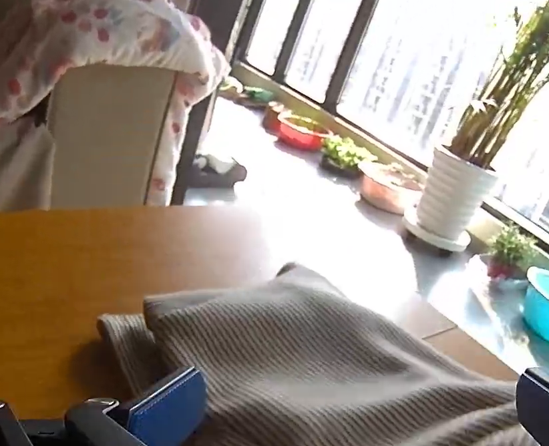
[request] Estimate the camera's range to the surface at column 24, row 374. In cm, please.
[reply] Roughly 27.7 cm.
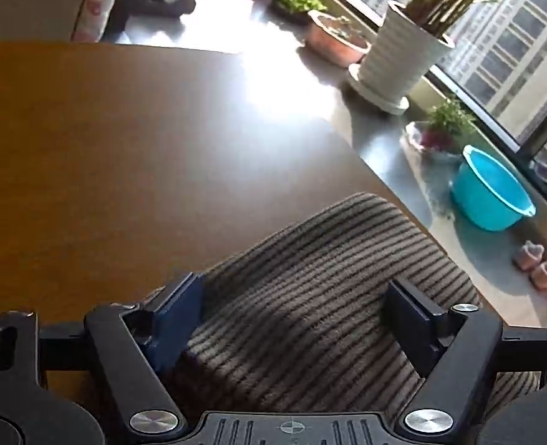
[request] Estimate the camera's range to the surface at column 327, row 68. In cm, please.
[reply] Roughly 210.3 cm.
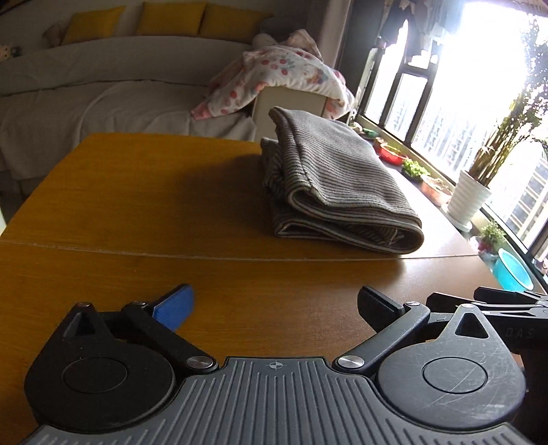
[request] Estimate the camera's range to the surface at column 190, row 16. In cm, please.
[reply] Roughly 104.7 cm.
